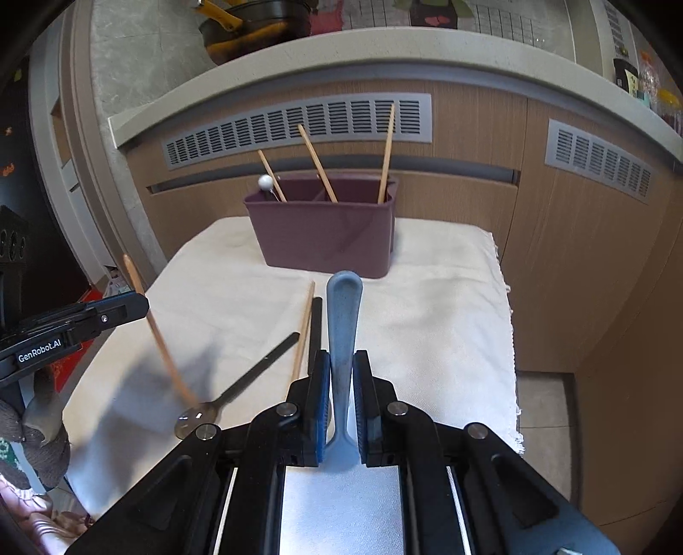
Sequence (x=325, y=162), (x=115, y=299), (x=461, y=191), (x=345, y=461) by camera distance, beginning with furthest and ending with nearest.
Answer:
(x=325, y=162) → (x=461, y=191) → (x=345, y=461) → (x=115, y=299)

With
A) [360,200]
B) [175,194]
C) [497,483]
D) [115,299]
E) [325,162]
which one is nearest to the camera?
[497,483]

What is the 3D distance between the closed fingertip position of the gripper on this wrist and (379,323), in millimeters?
153

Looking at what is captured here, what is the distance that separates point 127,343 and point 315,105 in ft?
1.54

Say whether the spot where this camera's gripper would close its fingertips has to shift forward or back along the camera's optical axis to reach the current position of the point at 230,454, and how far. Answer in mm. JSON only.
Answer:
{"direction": "back", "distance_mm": 65}

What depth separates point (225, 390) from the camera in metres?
0.23

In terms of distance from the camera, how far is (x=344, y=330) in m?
0.10

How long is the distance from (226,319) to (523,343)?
0.67m

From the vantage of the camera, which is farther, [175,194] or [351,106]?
[175,194]

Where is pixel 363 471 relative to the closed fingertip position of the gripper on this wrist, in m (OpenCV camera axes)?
(0.017, 0.104, 0.037)

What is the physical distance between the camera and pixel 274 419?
73mm

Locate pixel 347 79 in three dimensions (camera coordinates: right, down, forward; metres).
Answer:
(0.012, -0.322, 0.308)

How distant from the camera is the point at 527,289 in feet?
1.47

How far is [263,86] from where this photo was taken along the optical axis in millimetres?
340

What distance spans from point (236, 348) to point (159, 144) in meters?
0.57

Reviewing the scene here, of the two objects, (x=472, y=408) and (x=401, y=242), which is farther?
(x=401, y=242)

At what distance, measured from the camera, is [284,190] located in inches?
14.09

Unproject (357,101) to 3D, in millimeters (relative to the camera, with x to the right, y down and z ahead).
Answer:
(27, -290, 330)

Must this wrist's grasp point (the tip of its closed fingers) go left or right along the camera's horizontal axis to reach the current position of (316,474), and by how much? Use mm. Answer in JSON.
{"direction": "left", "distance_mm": 20}

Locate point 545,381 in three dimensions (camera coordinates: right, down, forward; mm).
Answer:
(689, 310, 641)

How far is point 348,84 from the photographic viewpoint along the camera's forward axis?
12.36 inches

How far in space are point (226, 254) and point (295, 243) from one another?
0.17 m

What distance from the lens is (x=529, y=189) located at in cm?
32.8

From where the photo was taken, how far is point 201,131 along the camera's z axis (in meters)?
0.42

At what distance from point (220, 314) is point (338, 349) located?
0.835 ft

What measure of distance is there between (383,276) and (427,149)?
21.9cm

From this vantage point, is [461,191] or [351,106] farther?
[461,191]
